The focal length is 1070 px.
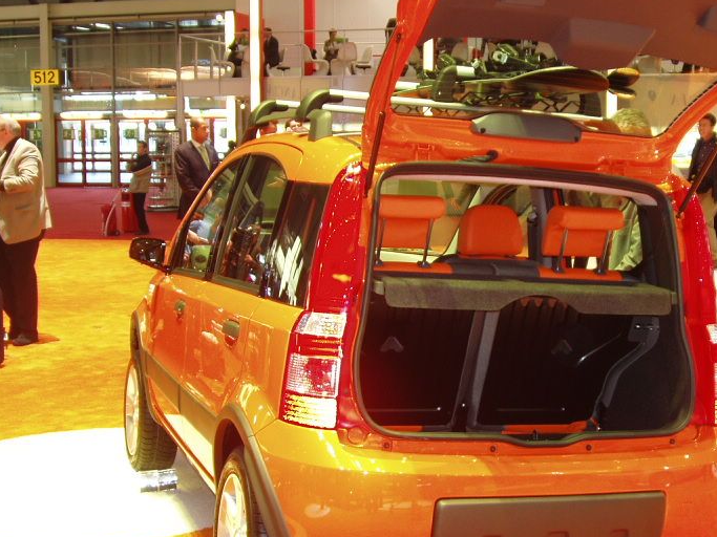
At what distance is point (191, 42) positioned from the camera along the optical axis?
111 ft

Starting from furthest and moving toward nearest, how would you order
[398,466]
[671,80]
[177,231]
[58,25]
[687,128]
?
[58,25] > [671,80] > [177,231] > [687,128] > [398,466]

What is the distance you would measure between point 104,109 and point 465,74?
32.7 meters

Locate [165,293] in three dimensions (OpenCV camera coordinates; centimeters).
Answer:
(-73, 9, 407)

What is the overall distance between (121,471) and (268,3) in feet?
59.8

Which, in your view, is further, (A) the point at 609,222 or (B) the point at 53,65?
(B) the point at 53,65

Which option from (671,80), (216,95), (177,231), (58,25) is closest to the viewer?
(177,231)

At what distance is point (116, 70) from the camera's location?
111 feet

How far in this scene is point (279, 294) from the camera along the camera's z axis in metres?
2.91

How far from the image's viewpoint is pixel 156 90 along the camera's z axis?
34.1 m

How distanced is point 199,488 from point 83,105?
104ft

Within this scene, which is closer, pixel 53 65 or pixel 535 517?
pixel 535 517

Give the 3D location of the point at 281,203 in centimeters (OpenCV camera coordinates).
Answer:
(-22, -19, 309)

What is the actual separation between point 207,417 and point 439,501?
3.23 feet

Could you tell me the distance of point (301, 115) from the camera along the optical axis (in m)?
2.99

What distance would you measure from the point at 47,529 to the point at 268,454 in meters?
1.73

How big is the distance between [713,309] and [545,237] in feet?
1.75

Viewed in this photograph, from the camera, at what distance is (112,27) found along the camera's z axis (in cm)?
3344

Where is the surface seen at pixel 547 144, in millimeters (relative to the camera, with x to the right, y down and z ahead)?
(518, -341, 2919)

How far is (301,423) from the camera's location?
267 cm

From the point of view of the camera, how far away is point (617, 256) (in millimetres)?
4498

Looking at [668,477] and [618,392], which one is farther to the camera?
[618,392]

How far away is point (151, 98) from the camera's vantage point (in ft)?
112
